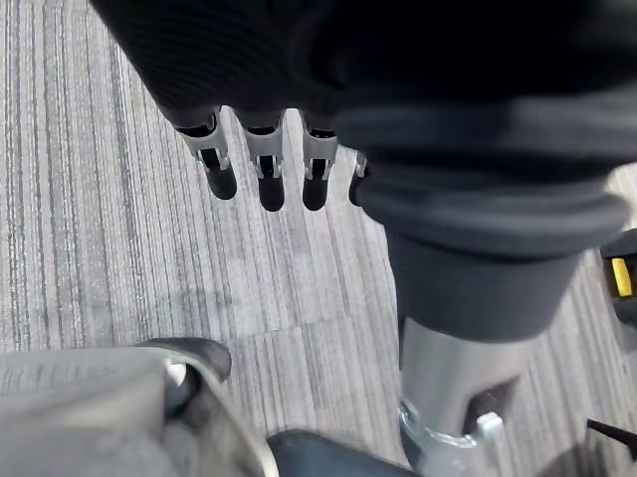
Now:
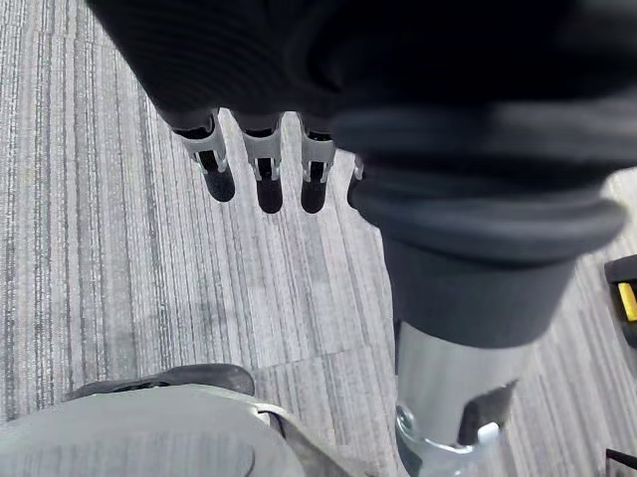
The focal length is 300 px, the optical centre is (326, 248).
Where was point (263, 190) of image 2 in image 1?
on the gripper
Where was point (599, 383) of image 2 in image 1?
[585, 356]
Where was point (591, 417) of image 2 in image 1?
[575, 389]
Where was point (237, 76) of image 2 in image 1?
on the gripper
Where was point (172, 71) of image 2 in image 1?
on the gripper
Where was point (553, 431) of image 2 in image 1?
[535, 401]
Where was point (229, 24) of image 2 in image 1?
on the gripper
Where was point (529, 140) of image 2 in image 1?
on the gripper
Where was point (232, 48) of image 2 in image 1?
on the gripper
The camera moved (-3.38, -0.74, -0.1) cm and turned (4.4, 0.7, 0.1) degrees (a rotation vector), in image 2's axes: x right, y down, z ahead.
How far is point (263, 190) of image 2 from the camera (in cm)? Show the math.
Match in image 1: it moves with the camera, so can't triangulate
Estimated depth ≈ 18.5 cm
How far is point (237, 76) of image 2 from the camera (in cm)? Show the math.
Match in image 1: it moves with the camera, so can't triangulate
Estimated depth ≈ 6.6 cm
